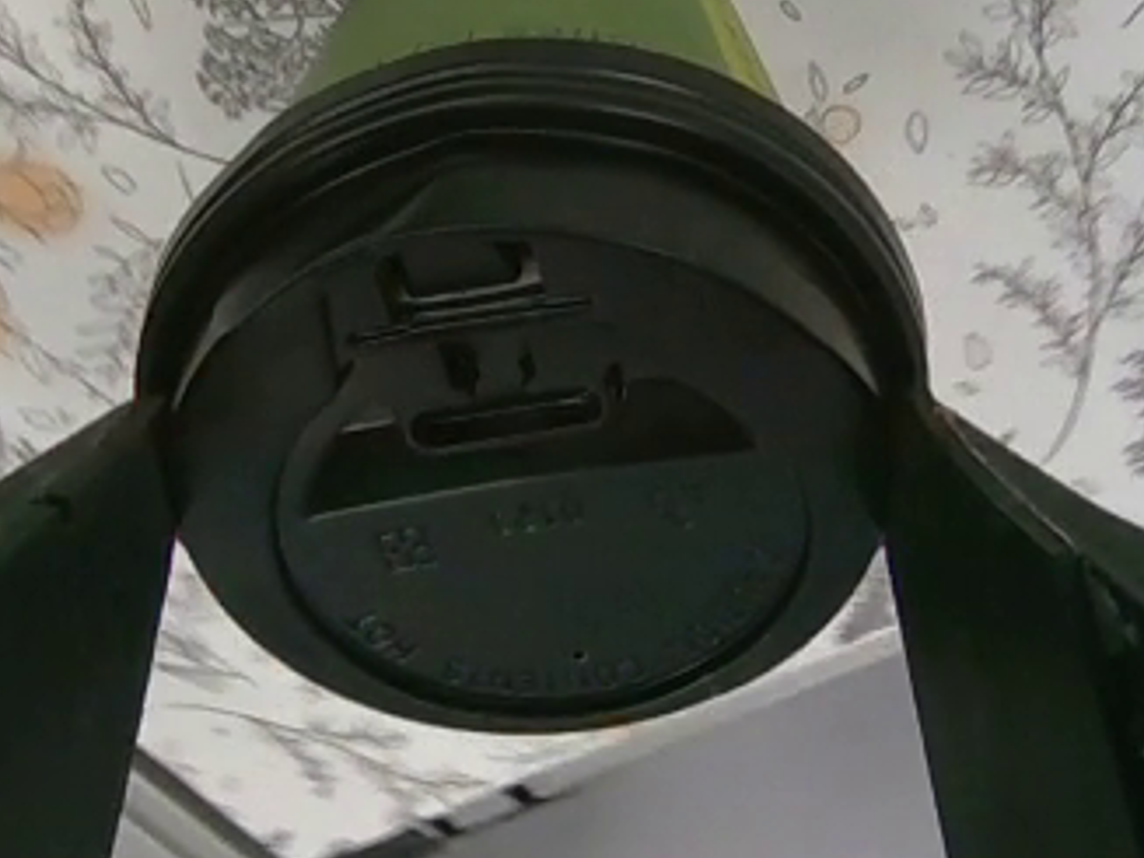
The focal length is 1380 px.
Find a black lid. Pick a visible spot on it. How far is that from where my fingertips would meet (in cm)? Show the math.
Where the fingertips would meet: at (534, 430), depth ≈ 14.9 cm
Black lid: at (526, 341), depth ≈ 13.3 cm
Ahead = object depth - fingertip depth = 13.3 - 14.9 = -1.6 cm
Right of the fingertips ≈ -0.1 cm
Down from the fingertips ≈ -1.1 cm
Straight-line distance = √(ahead² + right² + down²) = √((-1.6)² + (-0.1)² + (-1.1)²) = 1.9 cm
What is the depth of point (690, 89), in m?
0.135
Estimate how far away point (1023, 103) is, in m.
0.246
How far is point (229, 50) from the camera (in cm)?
25.7
